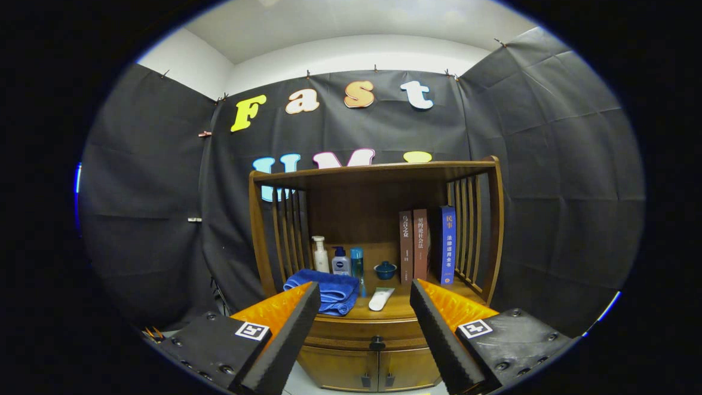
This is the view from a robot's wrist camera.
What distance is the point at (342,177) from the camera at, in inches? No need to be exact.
I'd estimate 19 in.
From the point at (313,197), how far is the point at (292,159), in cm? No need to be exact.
Just about 58 cm.
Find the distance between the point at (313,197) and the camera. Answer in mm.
759 mm or so.
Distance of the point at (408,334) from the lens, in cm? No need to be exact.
32 cm, roughly.
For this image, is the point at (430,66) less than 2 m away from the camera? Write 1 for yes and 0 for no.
1
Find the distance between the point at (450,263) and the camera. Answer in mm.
About 478 mm.
